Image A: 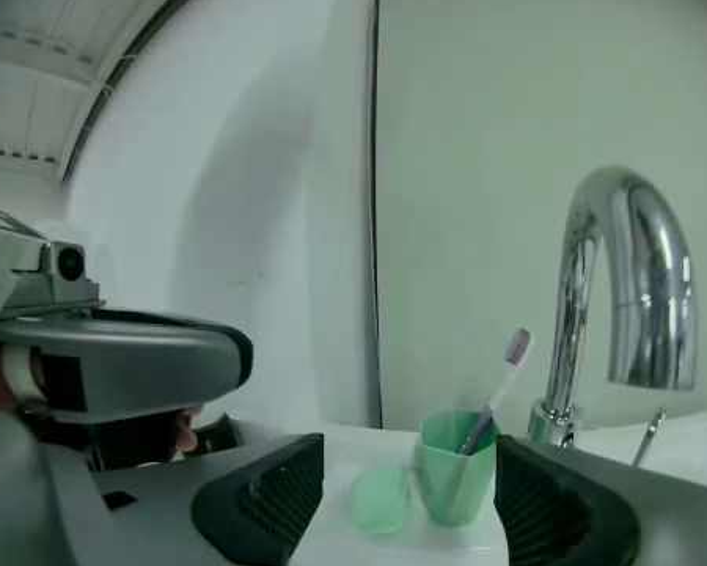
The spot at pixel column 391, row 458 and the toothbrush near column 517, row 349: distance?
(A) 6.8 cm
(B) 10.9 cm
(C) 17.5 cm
(C)
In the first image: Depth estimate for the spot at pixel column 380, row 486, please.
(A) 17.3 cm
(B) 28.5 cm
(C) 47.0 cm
(A)
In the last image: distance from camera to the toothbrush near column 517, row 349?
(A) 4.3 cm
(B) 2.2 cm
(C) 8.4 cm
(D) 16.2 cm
(D)
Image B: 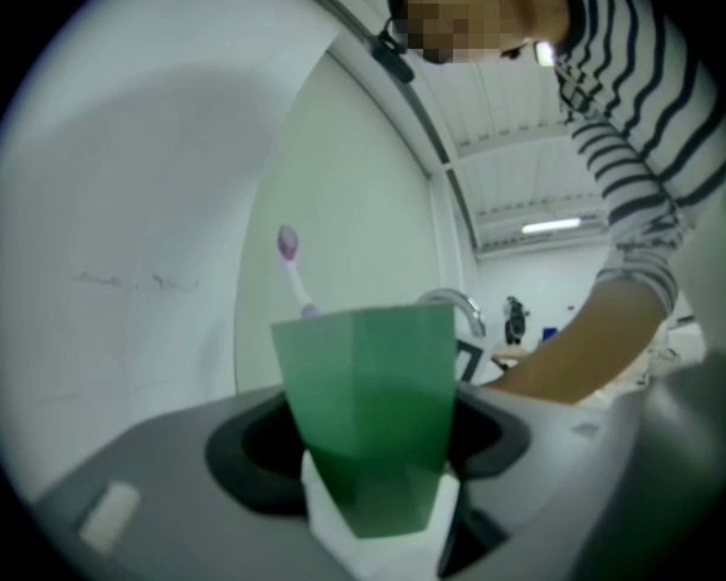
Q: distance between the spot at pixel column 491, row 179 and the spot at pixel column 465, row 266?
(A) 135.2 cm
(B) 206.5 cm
(A)
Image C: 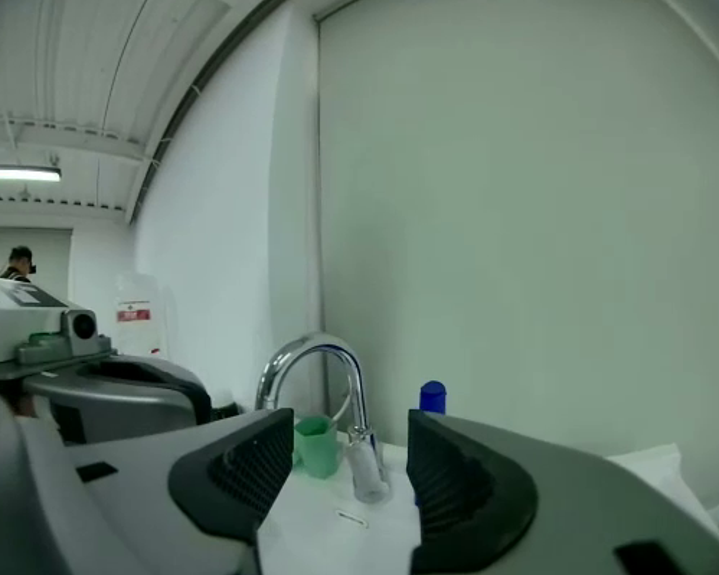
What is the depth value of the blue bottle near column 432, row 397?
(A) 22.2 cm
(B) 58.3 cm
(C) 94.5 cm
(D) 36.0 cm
(A)
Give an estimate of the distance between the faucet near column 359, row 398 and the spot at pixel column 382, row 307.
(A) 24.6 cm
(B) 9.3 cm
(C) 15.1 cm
(A)
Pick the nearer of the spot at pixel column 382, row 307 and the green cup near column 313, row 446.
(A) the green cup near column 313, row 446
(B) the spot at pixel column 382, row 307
(A)
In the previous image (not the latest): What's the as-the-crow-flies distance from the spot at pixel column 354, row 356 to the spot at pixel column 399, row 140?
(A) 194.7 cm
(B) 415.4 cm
(A)
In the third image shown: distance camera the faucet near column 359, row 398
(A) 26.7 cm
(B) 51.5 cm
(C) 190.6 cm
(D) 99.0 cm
(A)
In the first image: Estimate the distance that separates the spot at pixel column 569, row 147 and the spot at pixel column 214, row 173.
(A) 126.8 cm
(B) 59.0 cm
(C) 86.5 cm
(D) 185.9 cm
(B)
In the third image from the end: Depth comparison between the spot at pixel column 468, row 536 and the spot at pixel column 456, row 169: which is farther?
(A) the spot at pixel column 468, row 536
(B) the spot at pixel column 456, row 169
(B)
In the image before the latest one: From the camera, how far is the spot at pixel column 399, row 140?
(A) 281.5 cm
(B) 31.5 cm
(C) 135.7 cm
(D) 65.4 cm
(C)
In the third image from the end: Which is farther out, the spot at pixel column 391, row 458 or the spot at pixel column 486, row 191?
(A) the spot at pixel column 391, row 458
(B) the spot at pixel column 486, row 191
(B)
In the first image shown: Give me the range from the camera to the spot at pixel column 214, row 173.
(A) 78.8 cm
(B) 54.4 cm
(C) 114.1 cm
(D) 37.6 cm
(D)
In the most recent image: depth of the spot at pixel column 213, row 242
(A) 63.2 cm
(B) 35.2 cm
(A)
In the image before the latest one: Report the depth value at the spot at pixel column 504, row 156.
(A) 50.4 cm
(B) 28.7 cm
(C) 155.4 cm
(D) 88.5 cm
(C)
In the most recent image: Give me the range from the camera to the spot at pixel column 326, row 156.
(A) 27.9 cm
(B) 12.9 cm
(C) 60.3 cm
(C)
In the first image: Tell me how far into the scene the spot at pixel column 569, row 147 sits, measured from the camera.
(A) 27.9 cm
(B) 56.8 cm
(A)
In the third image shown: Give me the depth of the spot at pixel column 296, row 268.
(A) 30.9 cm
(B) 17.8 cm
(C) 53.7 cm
(C)
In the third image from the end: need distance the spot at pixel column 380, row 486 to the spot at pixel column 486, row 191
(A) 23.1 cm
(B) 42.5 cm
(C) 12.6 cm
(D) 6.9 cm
(B)
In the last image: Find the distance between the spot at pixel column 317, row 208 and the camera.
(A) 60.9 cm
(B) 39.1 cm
(A)
